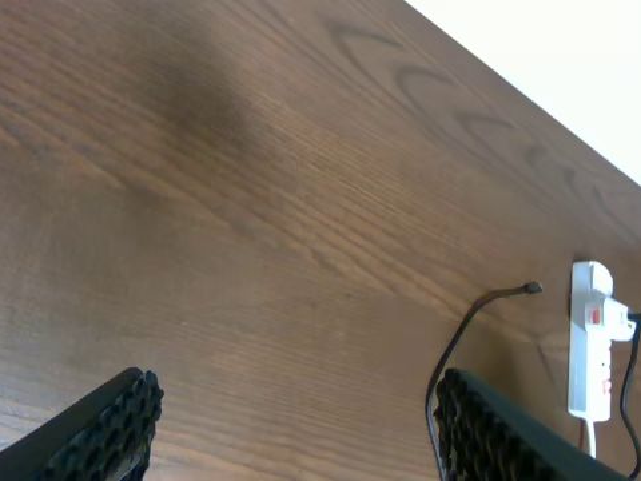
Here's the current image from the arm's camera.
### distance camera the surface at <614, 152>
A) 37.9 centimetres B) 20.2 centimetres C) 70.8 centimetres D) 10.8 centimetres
C

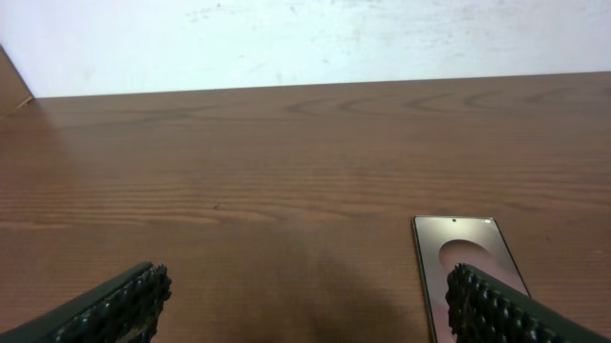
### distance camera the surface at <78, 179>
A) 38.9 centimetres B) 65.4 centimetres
A

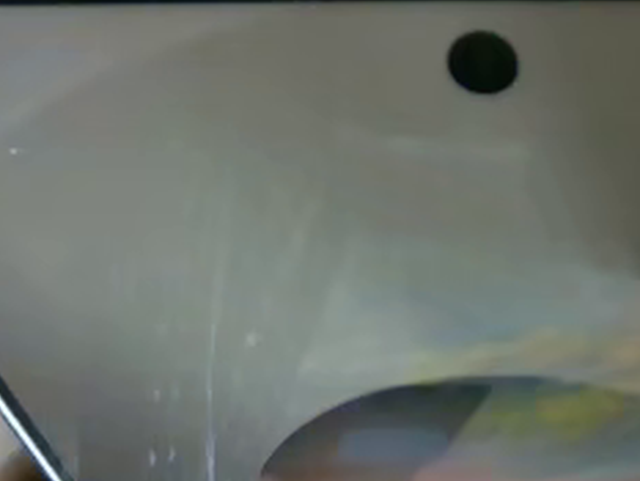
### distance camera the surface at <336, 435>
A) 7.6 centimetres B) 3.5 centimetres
A

